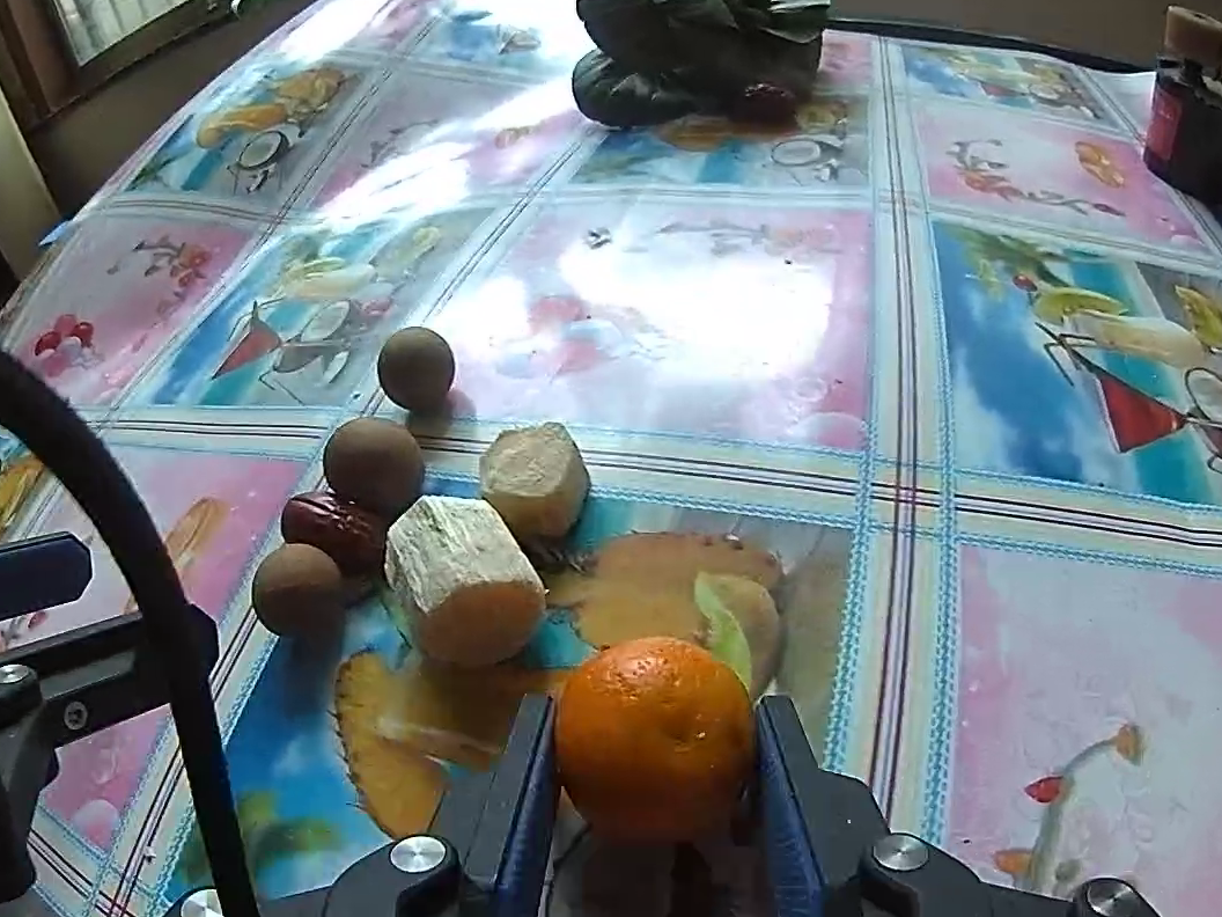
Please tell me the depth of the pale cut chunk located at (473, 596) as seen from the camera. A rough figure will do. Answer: Maybe 13 cm.
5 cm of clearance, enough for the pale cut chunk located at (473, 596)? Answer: Yep
